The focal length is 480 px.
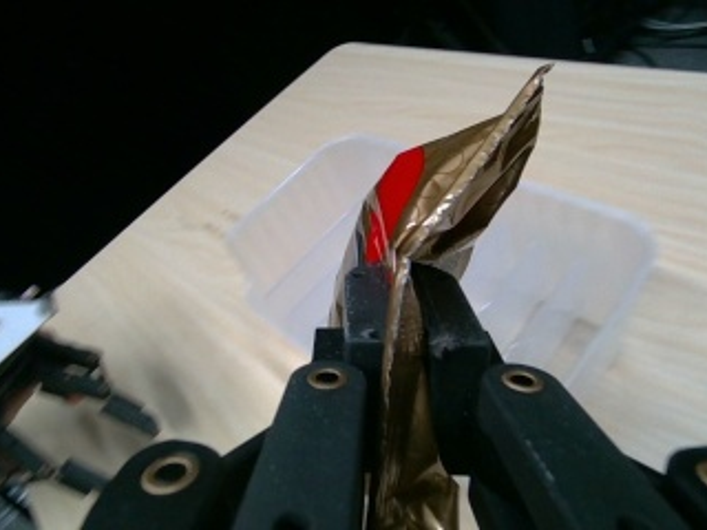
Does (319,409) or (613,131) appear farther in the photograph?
(613,131)

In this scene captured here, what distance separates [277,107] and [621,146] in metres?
0.403

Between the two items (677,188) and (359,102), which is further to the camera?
(359,102)

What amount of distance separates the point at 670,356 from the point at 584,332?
0.149 ft

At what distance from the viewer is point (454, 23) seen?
1.234m

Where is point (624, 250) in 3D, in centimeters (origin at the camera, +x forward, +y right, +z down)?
(24.8, 13.9, -0.7)

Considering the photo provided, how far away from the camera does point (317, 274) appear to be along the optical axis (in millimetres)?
393

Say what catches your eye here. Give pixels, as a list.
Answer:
- clear container (591, 274)
- foil bag (456, 179)

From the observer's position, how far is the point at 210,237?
49.3 centimetres

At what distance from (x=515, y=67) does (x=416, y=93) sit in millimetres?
103

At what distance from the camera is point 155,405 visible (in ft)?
1.244

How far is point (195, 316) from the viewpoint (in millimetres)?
425

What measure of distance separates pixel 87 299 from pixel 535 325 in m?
0.444

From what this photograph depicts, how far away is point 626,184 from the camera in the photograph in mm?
353

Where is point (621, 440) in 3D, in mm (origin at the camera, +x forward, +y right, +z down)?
(253, 141, 93)

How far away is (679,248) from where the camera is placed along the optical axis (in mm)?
308

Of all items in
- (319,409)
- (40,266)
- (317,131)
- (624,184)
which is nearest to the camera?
(319,409)

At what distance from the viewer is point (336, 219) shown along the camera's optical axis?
1.341ft
